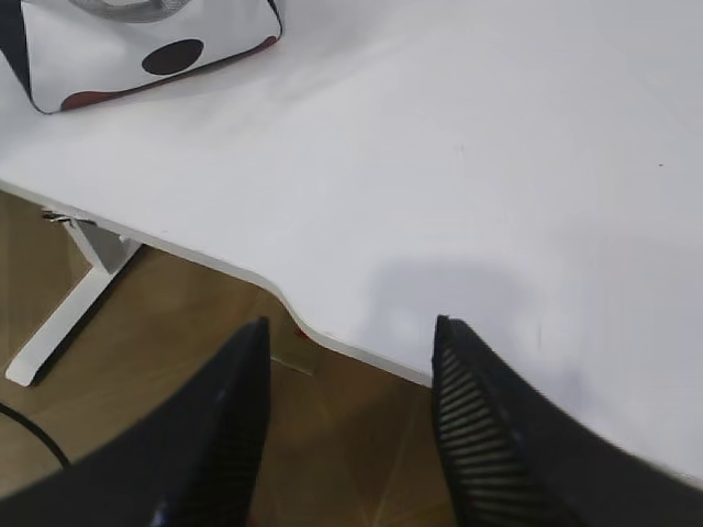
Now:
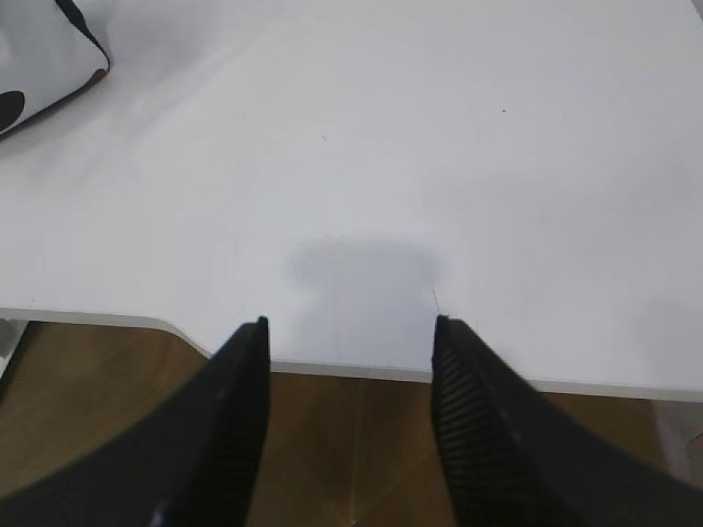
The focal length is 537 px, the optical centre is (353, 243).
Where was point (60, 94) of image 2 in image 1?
[232, 51]
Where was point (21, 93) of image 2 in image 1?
[201, 43]
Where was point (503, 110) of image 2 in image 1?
[661, 166]
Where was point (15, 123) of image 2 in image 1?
[189, 68]
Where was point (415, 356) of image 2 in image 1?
hidden
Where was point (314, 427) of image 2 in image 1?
[362, 426]
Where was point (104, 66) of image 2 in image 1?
[277, 34]
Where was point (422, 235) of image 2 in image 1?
[540, 272]
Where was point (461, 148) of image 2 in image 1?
[605, 195]
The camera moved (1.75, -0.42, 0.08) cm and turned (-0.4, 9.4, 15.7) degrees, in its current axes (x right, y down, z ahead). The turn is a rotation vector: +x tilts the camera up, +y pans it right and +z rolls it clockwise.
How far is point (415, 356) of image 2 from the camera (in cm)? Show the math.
Match in image 1: hidden, so can't triangulate
Depth: about 33.7 cm
